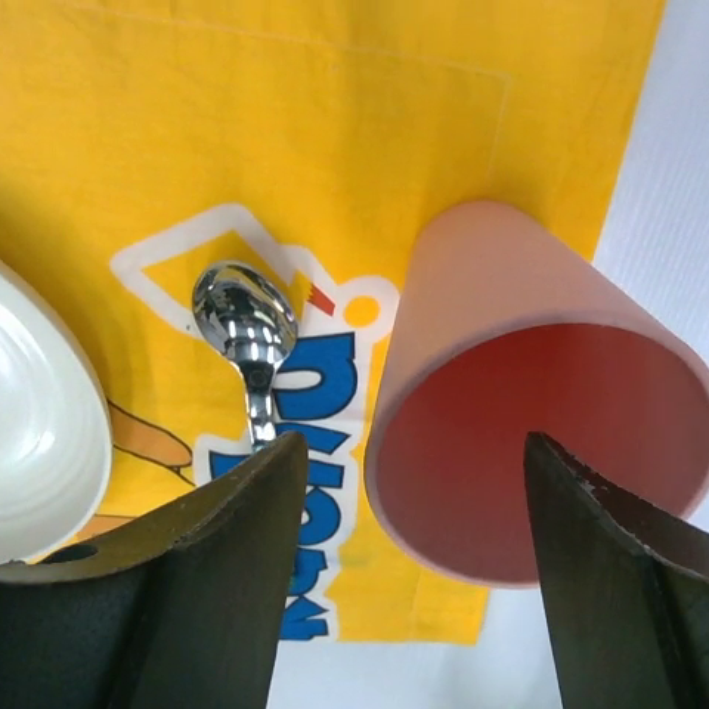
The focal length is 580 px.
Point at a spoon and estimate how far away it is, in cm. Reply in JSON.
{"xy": [245, 318], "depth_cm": 22.8}
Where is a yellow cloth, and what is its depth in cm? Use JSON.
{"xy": [135, 133], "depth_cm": 21.0}
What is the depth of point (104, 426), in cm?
24.7
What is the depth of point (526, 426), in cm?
20.8
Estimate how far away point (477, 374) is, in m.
0.229
